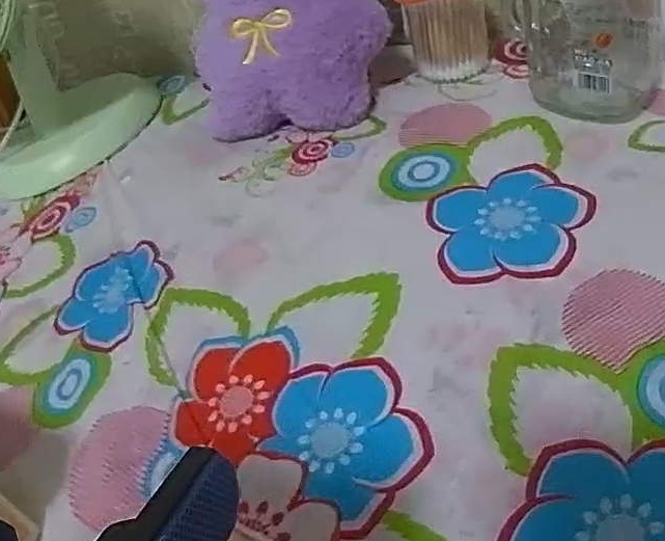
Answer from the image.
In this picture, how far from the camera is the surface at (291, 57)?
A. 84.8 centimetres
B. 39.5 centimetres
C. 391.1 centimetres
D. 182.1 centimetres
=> B. 39.5 centimetres
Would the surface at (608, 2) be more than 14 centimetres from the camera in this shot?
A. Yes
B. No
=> A. Yes
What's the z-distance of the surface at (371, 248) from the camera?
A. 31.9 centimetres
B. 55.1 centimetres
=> A. 31.9 centimetres
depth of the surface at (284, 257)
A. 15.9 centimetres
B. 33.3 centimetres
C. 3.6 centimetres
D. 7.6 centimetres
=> B. 33.3 centimetres
